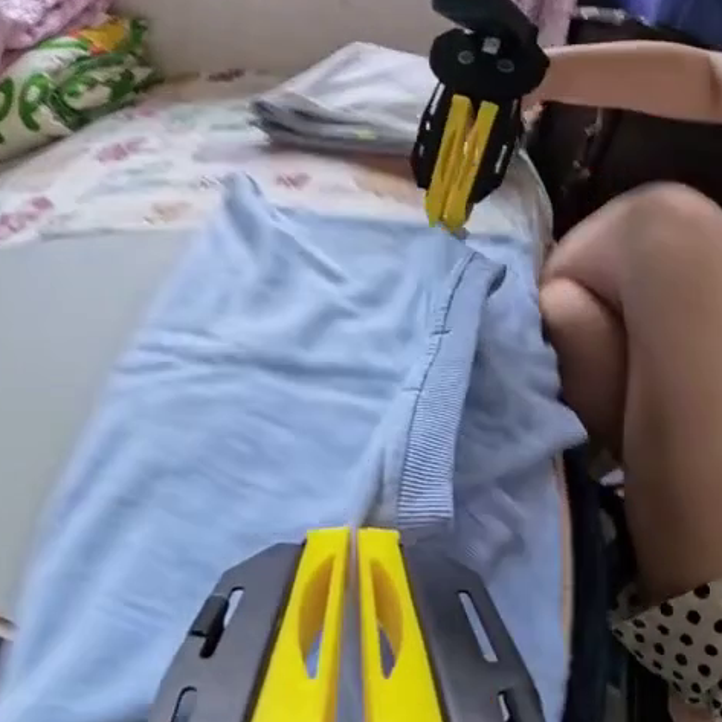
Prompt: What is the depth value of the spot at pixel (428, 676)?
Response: roughly 62 mm

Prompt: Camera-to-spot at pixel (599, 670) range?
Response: roughly 234 mm

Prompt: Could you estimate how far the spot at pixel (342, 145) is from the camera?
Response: roughly 739 mm

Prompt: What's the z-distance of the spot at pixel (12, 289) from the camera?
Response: roughly 462 mm

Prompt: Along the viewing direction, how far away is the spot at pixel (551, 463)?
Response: roughly 345 mm

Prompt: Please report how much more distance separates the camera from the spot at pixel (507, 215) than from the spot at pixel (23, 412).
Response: roughly 331 mm

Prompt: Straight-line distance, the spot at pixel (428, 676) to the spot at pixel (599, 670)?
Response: roughly 293 mm

